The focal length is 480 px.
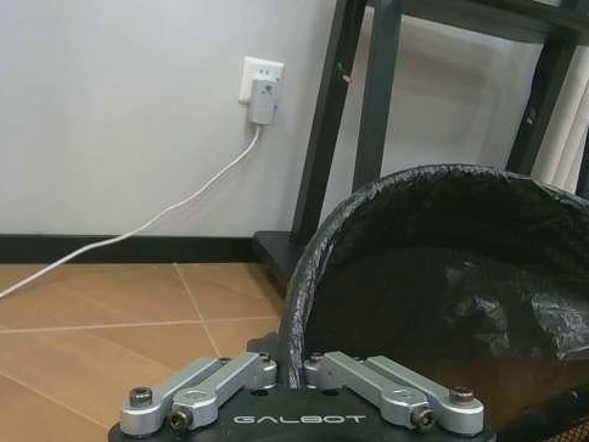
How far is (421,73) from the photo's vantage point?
3.639 feet

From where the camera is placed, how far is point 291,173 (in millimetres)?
1058

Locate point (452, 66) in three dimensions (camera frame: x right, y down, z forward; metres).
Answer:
(0.360, -0.355, 1.138)

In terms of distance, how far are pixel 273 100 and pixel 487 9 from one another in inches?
15.39

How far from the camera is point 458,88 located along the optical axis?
1167mm

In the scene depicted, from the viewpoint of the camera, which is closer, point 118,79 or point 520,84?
point 118,79

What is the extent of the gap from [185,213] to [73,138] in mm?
262

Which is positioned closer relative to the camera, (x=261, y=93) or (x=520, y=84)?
(x=261, y=93)

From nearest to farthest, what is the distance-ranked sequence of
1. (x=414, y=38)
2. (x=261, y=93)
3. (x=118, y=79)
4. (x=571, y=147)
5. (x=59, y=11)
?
(x=59, y=11) → (x=118, y=79) → (x=261, y=93) → (x=414, y=38) → (x=571, y=147)

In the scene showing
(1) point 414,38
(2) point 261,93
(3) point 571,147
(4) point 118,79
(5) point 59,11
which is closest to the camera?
(5) point 59,11

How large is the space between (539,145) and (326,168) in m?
0.53

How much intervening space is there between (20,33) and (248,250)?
1.963ft

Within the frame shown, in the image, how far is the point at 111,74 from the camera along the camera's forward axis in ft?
2.74

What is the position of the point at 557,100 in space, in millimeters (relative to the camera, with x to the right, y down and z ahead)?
(607, -278, 1155)

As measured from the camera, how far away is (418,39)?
107.4 centimetres

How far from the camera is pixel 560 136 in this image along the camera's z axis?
3.837ft

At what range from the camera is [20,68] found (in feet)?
2.53

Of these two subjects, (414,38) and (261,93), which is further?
(414,38)

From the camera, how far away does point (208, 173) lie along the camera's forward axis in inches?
38.45

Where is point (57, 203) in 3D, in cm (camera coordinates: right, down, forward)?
(-44.5, -3.2, 87.2)

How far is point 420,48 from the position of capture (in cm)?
108.6

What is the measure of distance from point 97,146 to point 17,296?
0.30 meters

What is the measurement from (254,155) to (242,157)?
0.03 metres
